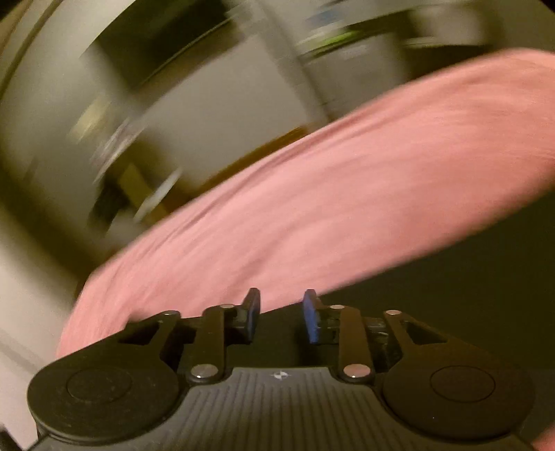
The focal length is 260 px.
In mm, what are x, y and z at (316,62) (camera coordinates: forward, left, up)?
(1087, -171, 861)

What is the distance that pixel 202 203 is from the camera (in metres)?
0.432

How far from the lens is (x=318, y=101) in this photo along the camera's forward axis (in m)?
1.425

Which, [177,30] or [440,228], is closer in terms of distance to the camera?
[440,228]

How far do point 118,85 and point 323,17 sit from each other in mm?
1406

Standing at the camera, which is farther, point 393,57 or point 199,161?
point 199,161

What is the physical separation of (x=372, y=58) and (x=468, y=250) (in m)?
1.347

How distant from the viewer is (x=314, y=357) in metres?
0.163

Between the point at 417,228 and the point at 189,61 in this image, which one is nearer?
the point at 417,228

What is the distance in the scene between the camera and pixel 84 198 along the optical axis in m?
1.749

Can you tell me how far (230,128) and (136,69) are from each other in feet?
2.700

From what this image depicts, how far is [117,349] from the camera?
0.186ft

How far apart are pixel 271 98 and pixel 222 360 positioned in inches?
70.99

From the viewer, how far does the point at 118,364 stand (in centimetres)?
5.1

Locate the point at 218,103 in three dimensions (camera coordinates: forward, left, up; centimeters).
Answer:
(156.8, 43.8, 88.7)

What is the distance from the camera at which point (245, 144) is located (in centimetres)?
177.5

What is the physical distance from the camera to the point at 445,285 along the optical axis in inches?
5.95

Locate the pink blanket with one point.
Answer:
[312,208]
